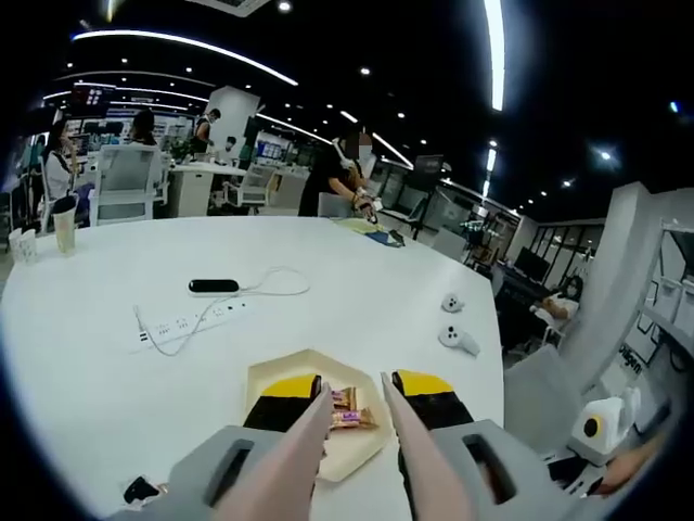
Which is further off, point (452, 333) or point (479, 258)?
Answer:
Point (479, 258), it's more distant.
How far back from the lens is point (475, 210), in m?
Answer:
Maybe 4.93m.
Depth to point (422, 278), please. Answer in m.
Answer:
Around 1.01m.
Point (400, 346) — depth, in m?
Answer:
Estimated at 0.50m.
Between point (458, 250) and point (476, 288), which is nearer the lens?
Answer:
Point (476, 288) is nearer the lens.
